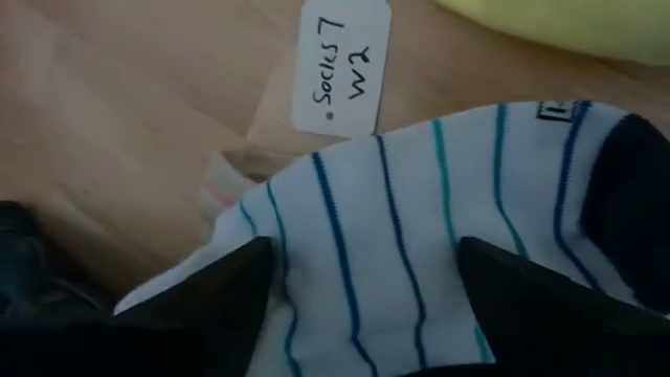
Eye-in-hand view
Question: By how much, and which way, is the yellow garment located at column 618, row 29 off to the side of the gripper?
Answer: Right by 64 millimeters

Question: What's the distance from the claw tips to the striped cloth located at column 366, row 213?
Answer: 12 millimeters

